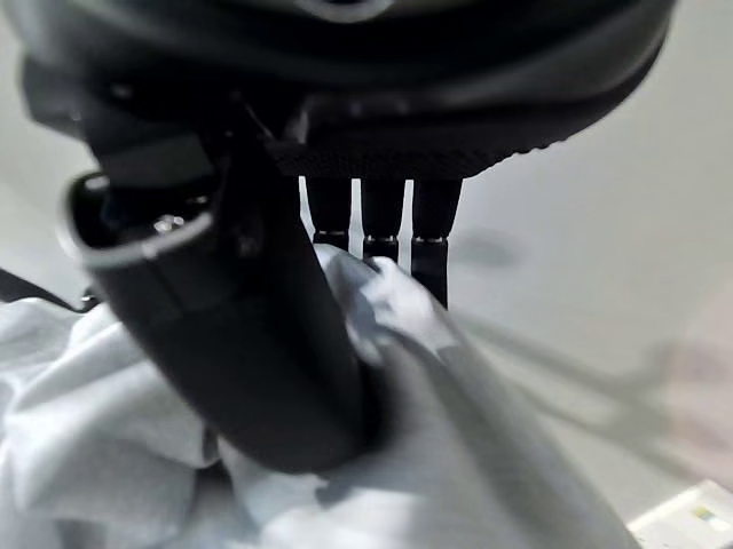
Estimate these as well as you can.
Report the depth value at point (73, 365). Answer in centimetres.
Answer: It's roughly 8.1 cm from the lens.
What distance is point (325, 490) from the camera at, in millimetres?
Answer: Its depth is about 76 mm.
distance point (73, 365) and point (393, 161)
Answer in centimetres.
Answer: Close to 8.7 cm.
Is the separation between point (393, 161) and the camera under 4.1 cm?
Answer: No
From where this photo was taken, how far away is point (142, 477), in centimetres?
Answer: It's 8.1 cm away.
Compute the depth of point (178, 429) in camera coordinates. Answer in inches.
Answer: 3.2 in from the camera.
